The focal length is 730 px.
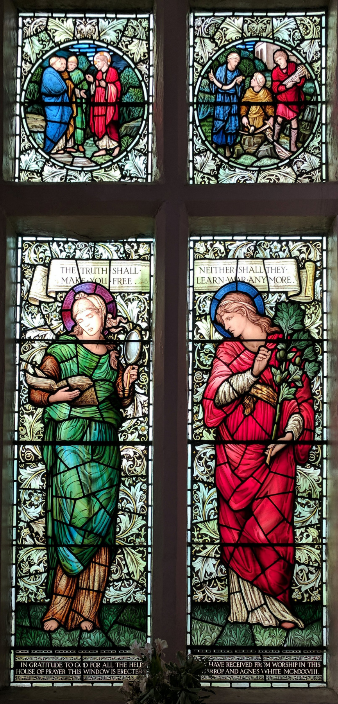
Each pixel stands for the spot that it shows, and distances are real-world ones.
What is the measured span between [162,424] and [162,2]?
1.99m

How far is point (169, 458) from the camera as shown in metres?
3.22

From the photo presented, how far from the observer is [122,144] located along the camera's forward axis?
11.7 feet

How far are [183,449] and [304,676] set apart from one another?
3.84 ft

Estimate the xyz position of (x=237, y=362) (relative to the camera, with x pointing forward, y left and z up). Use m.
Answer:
(3.47, -0.33, -0.05)

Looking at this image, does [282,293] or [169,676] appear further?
[282,293]

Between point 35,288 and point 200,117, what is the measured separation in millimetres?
1170

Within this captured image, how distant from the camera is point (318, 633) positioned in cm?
331

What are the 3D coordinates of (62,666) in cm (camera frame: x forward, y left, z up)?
(330, 48, -142)

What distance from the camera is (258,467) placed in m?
3.41

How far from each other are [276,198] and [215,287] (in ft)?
1.65

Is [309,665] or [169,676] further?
[309,665]

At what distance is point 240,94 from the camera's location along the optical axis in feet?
11.8

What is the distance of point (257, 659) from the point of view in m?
3.29

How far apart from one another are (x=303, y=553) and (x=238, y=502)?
0.38 metres

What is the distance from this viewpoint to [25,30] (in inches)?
144

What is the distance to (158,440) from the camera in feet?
10.7

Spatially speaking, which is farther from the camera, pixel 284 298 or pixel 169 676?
pixel 284 298

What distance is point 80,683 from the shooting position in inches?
129

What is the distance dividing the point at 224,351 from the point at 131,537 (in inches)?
38.3

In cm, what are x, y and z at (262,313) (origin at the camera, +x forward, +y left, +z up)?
(350, -45, 19)
